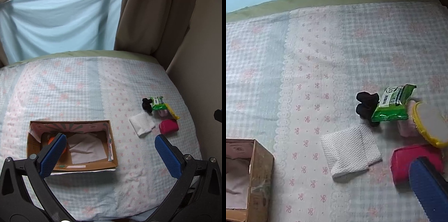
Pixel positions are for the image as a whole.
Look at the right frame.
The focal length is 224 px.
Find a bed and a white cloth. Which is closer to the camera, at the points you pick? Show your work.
Bed: pixel (241, 83), depth ≈ 64.4 cm
White cloth: pixel (352, 152), depth ≈ 45.3 cm
Comparison: 45.3 < 64.4
Closer to the camera: white cloth
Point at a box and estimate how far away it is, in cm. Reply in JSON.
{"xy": [261, 181], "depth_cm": 41.6}
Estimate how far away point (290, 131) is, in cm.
52.8
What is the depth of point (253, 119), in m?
0.569
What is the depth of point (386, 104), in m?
0.435
